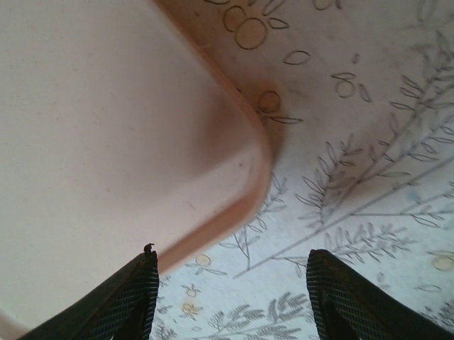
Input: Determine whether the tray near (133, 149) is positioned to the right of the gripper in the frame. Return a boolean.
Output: False
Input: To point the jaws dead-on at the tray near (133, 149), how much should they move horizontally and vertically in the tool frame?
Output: 4.6 cm left, then 2.5 cm up.
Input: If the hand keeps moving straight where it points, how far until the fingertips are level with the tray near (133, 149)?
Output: 4.6 cm.
